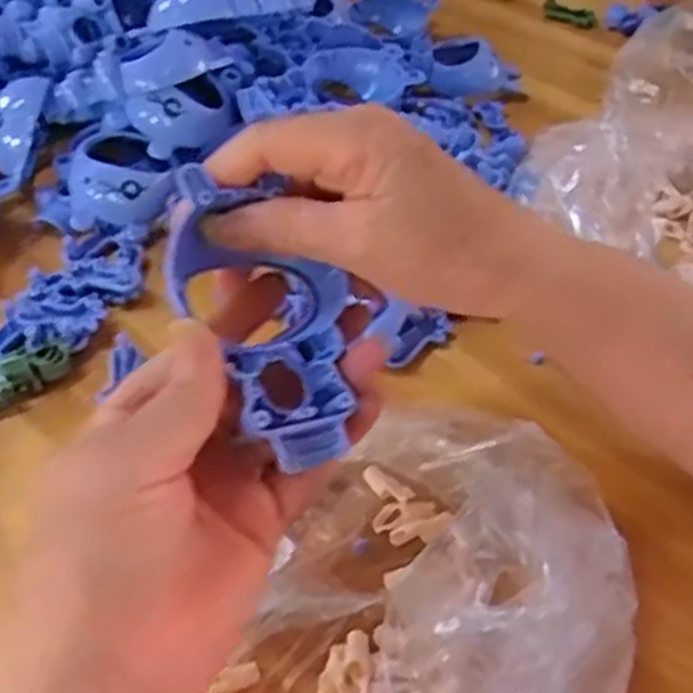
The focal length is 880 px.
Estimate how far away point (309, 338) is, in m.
0.263
